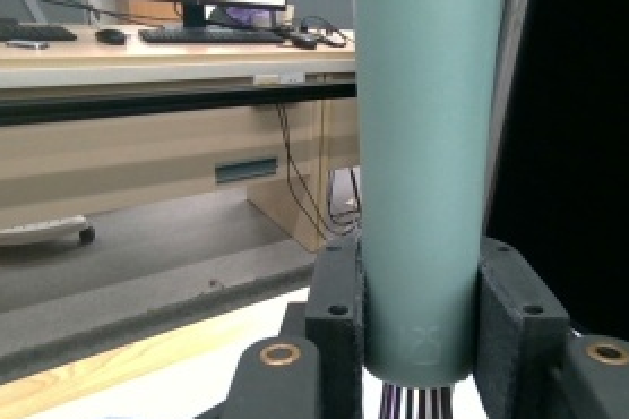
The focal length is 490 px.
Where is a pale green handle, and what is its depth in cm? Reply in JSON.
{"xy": [426, 170], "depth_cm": 8.2}
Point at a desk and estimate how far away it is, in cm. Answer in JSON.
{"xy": [53, 114], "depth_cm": 95.3}
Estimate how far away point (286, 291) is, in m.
1.784
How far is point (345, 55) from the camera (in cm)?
165.0
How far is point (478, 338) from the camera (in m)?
0.097
